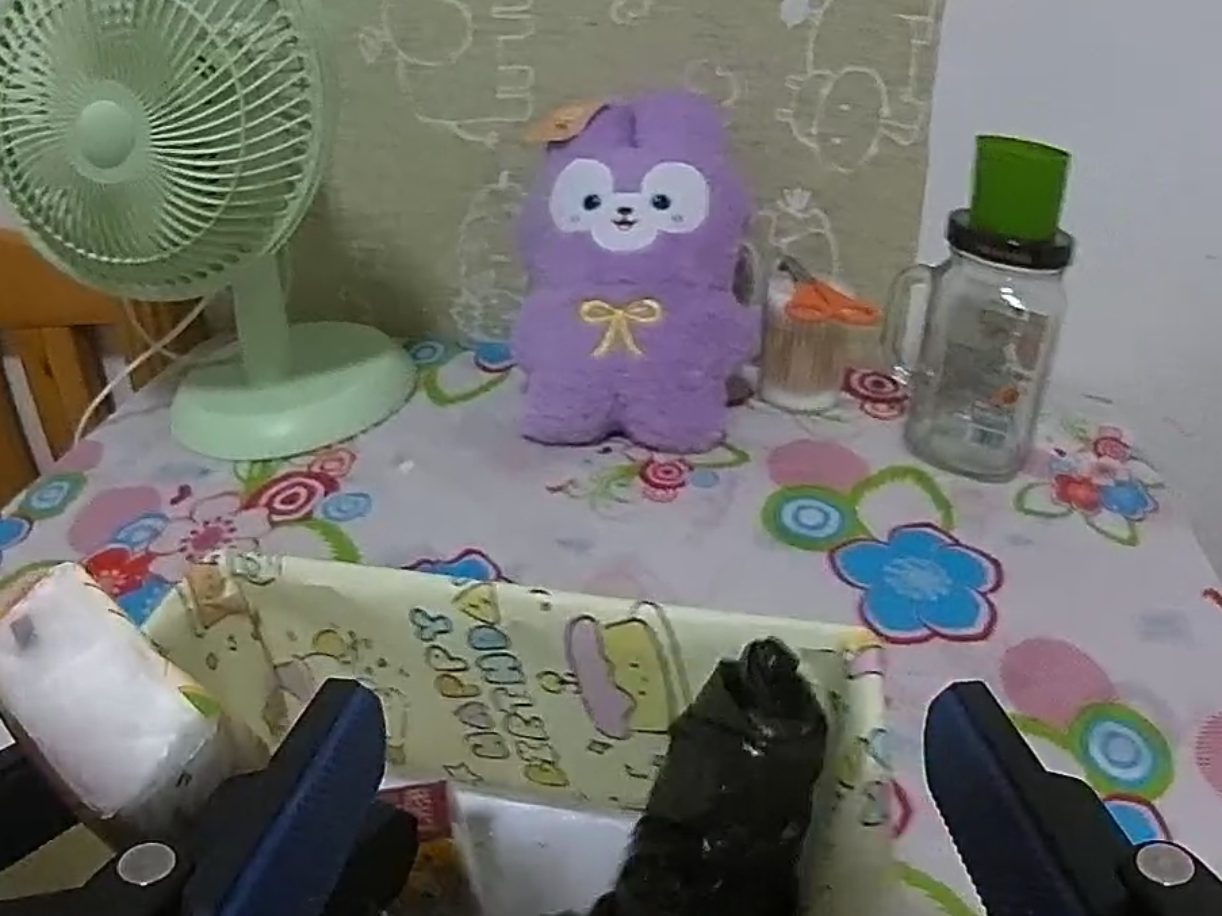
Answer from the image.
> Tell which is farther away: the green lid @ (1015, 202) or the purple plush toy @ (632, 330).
the purple plush toy
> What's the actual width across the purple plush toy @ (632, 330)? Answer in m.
0.119 meters
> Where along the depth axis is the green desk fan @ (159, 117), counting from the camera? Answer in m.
0.318 meters
